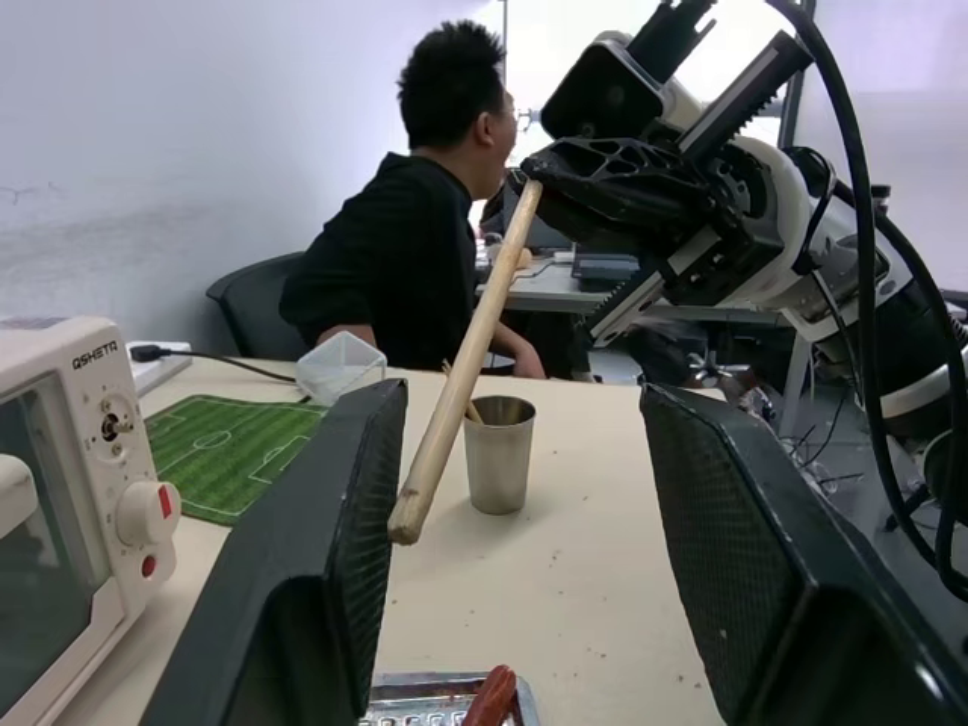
- If this photo were flipped upside down, would the metal cup appear below the sausage?
A: no B: yes
- B
- If the sausage were picked up and set down right beside the metal cup, would it have moved mostly toward the camera or away from the camera?
A: away from the camera B: toward the camera
- A
